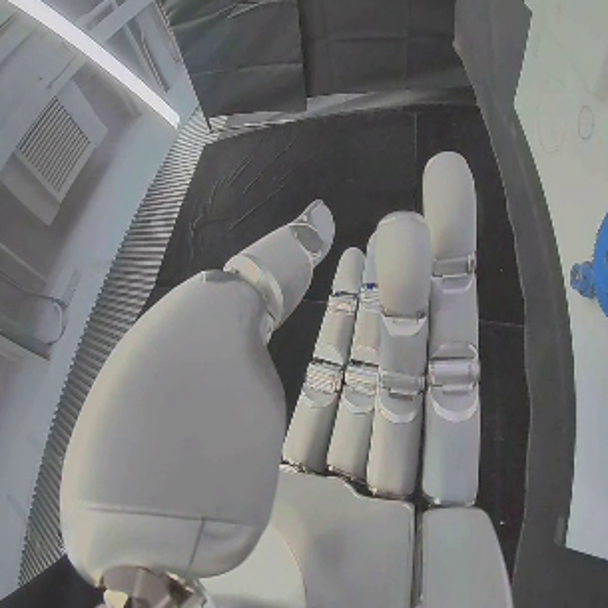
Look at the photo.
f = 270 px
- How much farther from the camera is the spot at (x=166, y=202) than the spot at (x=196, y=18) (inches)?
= 15.2
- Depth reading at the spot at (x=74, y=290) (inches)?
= 44.9
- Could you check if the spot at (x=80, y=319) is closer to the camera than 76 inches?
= yes
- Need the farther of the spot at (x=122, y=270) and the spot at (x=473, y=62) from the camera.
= spot at (x=122, y=270)
